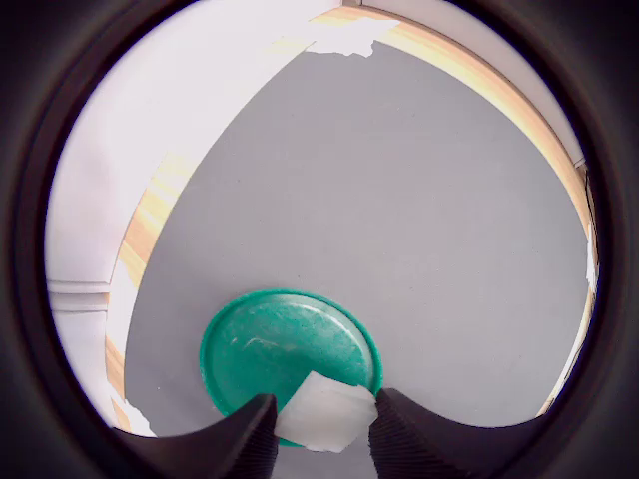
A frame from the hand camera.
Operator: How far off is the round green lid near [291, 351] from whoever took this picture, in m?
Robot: Around 0.116 meters
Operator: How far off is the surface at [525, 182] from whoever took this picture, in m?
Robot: Around 0.127 meters
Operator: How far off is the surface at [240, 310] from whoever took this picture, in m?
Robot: Around 0.119 meters
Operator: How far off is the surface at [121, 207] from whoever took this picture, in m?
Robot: Around 0.118 meters
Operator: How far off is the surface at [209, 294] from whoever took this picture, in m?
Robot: Around 0.124 meters
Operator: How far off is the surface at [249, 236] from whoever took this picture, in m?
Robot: Around 0.128 meters
